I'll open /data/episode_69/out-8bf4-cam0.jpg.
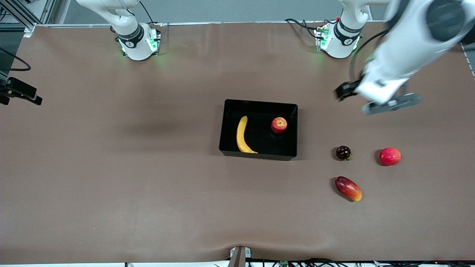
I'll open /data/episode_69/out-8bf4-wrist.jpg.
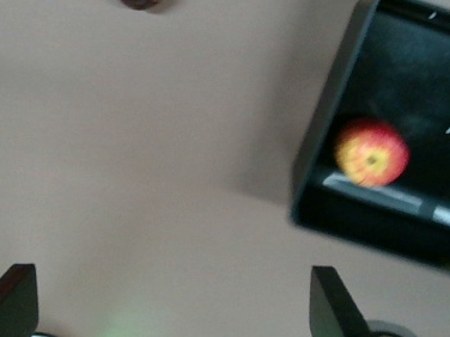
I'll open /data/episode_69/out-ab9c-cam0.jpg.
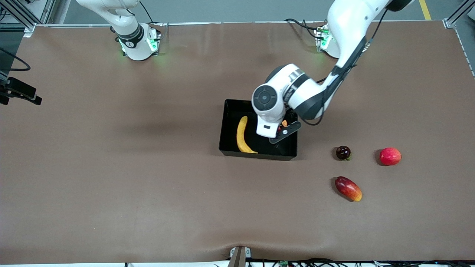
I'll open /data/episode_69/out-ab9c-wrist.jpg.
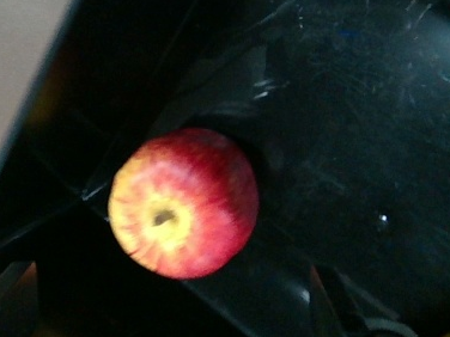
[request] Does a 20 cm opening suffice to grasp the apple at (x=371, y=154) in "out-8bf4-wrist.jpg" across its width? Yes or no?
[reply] yes
